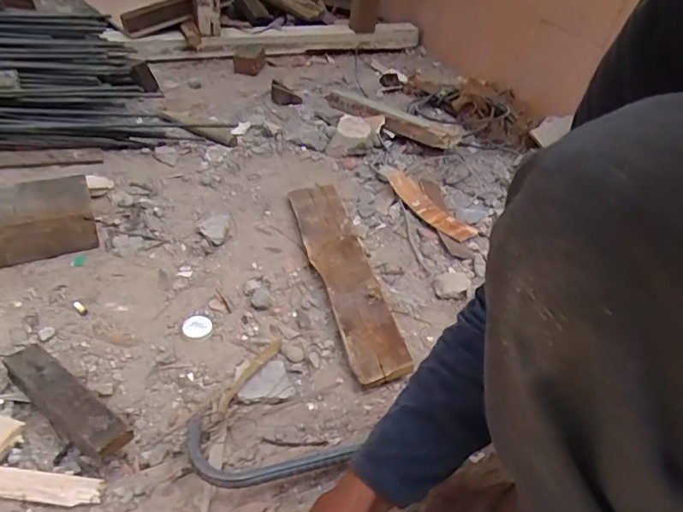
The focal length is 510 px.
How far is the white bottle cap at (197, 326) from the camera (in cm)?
71.5
